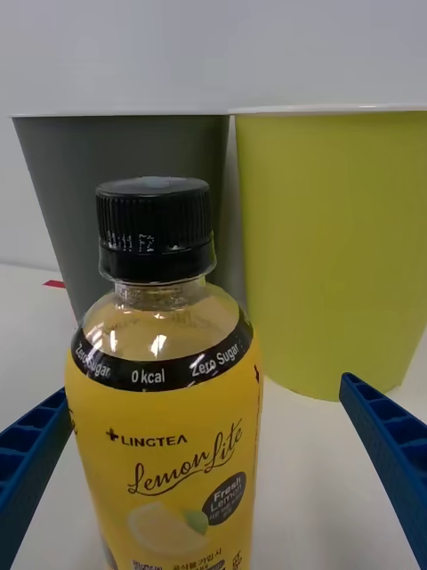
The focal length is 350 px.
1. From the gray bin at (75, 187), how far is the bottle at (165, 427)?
approximately 24.7 cm
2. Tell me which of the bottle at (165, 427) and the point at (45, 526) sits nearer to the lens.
the bottle at (165, 427)
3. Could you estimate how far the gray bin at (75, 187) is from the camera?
approximately 28.1 cm
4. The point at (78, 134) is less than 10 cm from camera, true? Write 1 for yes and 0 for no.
0
